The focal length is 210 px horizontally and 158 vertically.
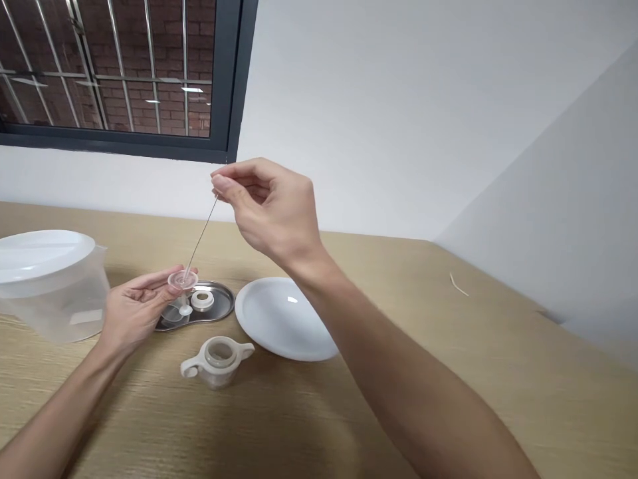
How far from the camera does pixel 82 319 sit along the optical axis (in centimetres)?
23.8

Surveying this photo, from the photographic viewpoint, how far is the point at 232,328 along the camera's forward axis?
35.5 cm

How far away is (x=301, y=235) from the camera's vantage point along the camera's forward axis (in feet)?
0.536

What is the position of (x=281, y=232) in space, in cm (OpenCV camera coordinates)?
(-2.6, -0.7, 15.8)

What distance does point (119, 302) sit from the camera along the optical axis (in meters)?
0.166

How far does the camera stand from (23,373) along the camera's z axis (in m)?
0.152

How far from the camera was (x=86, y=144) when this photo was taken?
0.474 m

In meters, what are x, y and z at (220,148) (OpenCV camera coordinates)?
(-0.306, -0.408, 0.625)

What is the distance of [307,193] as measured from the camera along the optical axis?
6.41 inches

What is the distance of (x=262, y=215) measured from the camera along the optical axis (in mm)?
156

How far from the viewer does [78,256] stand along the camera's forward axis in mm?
160

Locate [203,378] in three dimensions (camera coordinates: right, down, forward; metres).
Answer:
(-0.153, 0.263, 0.256)
